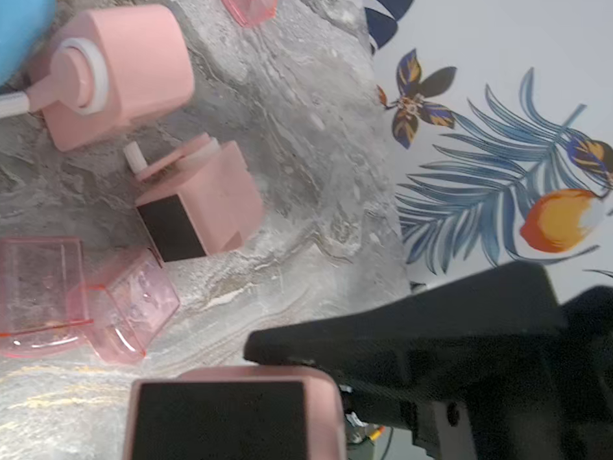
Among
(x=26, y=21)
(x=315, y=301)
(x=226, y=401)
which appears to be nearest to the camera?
(x=226, y=401)

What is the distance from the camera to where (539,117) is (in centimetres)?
69.4

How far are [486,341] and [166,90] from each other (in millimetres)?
183

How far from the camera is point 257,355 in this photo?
0.459 feet

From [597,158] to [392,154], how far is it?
9.12 inches

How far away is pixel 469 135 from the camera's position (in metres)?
0.735

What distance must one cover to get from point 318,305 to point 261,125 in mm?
191

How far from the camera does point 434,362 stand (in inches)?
5.87

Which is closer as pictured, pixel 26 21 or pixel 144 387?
pixel 144 387

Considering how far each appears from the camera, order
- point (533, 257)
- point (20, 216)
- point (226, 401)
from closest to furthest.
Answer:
1. point (226, 401)
2. point (20, 216)
3. point (533, 257)

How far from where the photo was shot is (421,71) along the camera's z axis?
760mm

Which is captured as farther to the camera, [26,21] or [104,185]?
[104,185]

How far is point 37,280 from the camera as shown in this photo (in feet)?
0.728

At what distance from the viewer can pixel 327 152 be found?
553 mm

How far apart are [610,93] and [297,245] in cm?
43.5

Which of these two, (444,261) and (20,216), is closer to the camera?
(20,216)

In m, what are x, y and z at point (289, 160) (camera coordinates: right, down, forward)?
(-0.023, -0.069, 0.480)

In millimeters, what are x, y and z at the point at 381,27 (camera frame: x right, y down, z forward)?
(105, -304, 783)

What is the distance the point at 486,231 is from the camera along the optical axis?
73.5 cm

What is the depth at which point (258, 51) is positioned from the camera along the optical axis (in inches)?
17.81

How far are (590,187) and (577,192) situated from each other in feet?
0.043

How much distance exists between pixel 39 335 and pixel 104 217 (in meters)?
0.084

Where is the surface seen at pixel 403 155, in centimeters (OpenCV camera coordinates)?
(14.0, -11.0, 78.0)
